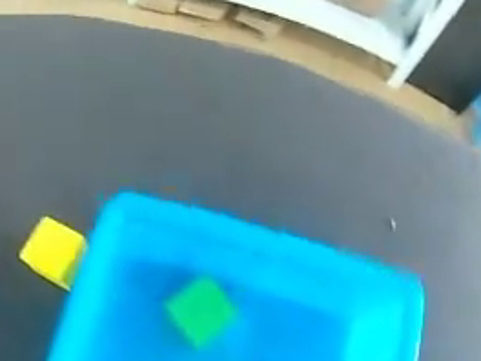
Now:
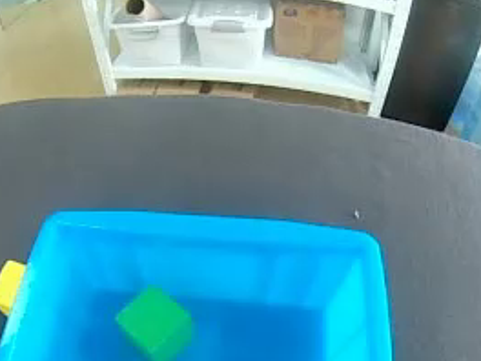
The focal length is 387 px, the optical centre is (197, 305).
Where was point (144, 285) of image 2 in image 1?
[193, 273]
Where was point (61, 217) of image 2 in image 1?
[123, 203]
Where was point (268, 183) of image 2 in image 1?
[318, 173]
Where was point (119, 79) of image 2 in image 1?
out of view
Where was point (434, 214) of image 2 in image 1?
[459, 241]
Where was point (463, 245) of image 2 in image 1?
[477, 277]
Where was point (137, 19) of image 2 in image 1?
out of view
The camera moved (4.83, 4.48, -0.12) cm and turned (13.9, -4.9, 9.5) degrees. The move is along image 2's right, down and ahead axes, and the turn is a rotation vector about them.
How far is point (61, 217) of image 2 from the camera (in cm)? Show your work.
In image 1: (123, 203)
Lens distortion: too large to triangulate
Estimated depth: about 18.8 cm
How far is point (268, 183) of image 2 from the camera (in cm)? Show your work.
In image 1: (318, 173)
Lens distortion: too large to triangulate
Estimated depth: about 28.0 cm
